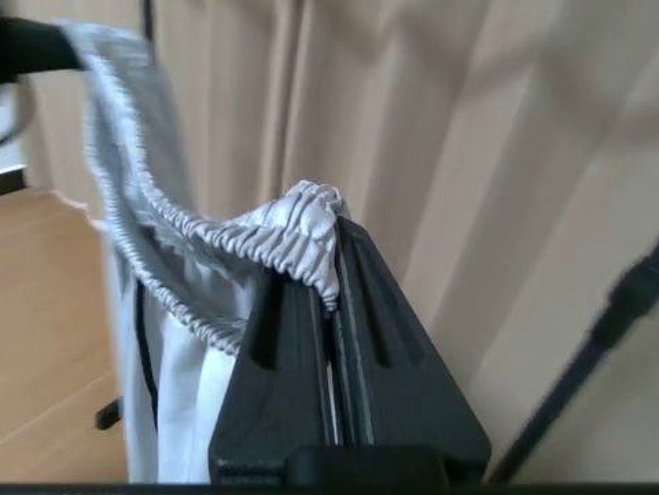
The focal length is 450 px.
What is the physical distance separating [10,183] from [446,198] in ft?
6.037

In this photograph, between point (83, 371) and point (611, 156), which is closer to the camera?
point (611, 156)

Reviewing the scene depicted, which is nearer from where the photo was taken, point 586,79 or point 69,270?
point 586,79

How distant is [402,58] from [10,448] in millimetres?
1160

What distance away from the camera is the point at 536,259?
0.722 m

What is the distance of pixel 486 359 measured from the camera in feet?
2.831

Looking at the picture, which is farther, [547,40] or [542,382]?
[542,382]

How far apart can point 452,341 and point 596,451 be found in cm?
28.0

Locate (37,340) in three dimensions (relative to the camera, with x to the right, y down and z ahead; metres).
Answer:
(-0.840, 0.268, 1.209)

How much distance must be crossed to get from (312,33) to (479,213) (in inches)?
15.01

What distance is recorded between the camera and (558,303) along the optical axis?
714 mm

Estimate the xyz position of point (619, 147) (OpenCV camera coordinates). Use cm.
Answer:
(35.6, -12.3, 58.2)

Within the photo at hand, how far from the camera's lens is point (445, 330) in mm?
830

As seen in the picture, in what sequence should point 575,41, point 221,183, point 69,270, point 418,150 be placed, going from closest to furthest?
point 575,41
point 418,150
point 221,183
point 69,270

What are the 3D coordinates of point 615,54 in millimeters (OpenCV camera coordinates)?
(325, -220, 538)

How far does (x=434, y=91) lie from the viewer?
68.7 cm

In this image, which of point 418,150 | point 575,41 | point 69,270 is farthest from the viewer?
point 69,270

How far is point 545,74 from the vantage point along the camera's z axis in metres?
0.565

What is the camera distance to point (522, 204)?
2.215 feet

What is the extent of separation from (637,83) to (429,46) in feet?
0.838

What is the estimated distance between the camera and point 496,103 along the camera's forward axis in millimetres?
610

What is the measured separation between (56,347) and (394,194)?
1046 mm

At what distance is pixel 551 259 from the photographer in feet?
2.304
